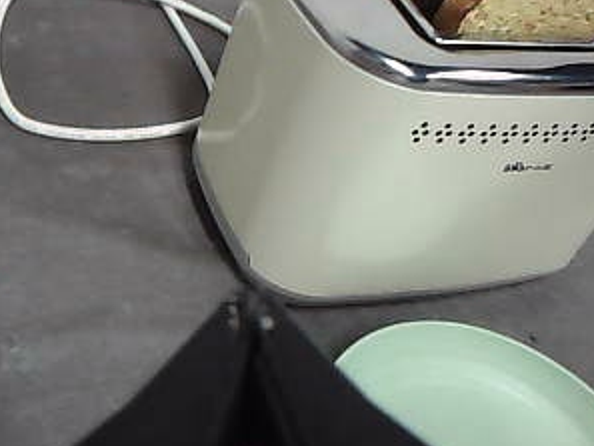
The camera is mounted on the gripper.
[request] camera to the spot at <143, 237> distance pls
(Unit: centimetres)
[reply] 52.9 centimetres
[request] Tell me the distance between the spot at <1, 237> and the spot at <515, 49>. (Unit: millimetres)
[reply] 289 millimetres
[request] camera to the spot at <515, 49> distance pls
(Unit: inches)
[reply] 17.5 inches
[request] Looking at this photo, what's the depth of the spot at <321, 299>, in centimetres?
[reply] 51.9 centimetres
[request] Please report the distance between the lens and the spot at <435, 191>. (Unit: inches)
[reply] 18.5 inches
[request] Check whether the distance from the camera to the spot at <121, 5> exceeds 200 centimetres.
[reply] No
